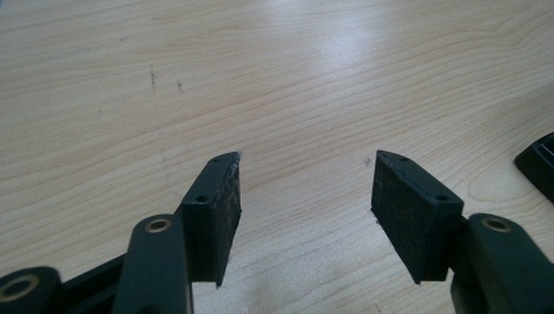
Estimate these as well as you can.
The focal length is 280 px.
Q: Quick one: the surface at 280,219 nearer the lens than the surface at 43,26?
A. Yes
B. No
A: A.
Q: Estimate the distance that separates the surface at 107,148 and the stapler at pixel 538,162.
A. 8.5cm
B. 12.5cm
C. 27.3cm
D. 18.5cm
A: C.
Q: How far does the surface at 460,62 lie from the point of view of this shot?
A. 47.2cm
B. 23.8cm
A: B.
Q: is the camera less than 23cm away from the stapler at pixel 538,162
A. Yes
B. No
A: A.
